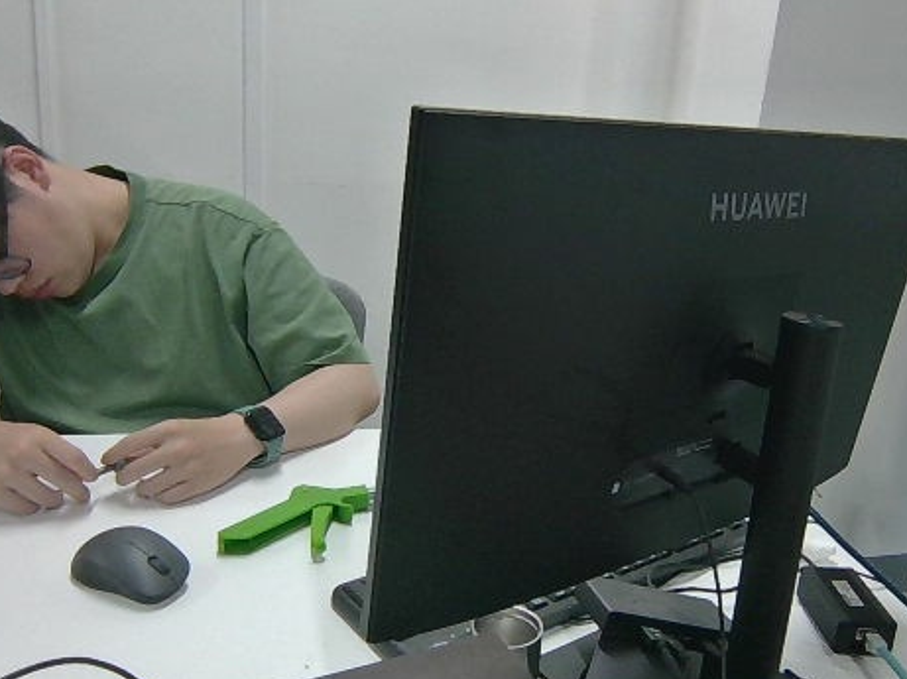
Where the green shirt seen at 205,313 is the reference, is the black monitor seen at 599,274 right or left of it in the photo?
right

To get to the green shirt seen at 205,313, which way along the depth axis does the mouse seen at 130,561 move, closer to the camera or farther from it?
farther

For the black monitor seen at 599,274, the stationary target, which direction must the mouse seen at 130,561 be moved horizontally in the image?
right

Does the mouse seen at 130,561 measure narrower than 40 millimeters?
nope

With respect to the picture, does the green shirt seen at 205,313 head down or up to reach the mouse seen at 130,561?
down

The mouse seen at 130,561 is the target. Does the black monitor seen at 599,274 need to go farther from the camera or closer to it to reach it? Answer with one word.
farther

